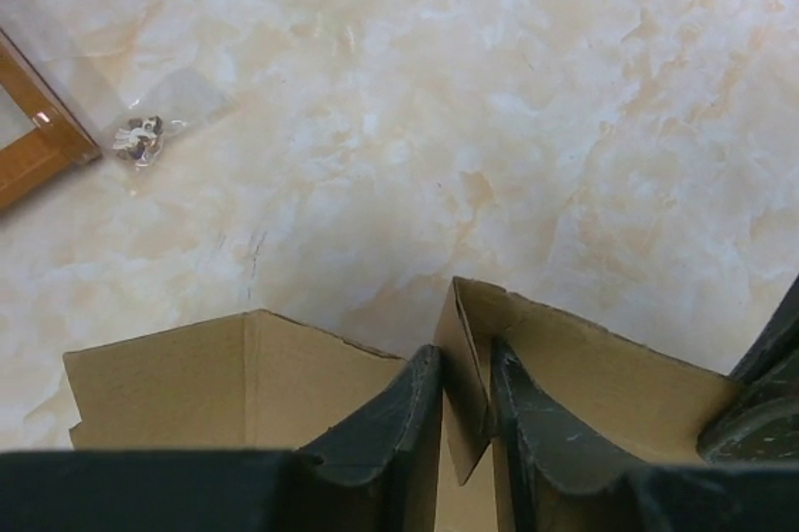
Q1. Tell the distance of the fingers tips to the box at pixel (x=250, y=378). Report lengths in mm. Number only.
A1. 122

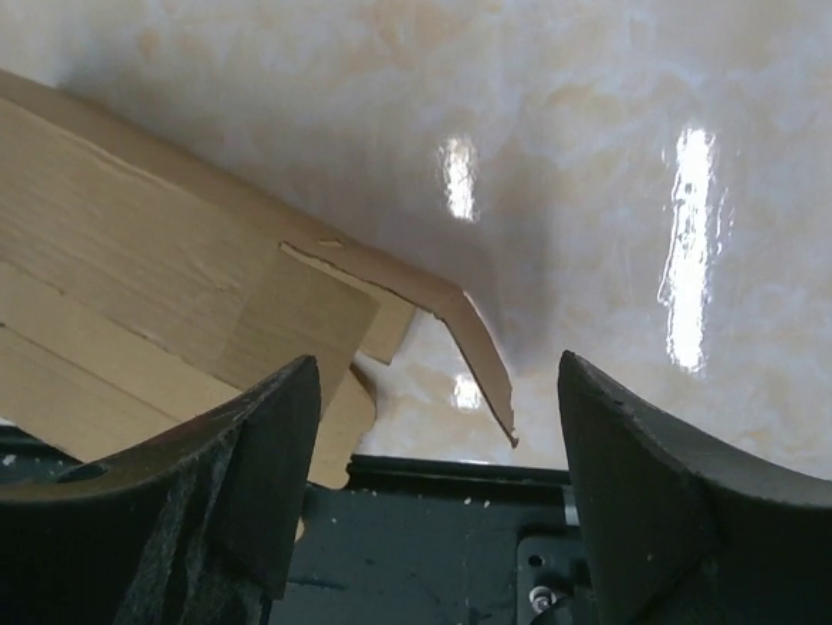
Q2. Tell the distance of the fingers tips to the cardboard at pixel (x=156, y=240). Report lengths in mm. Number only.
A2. 105

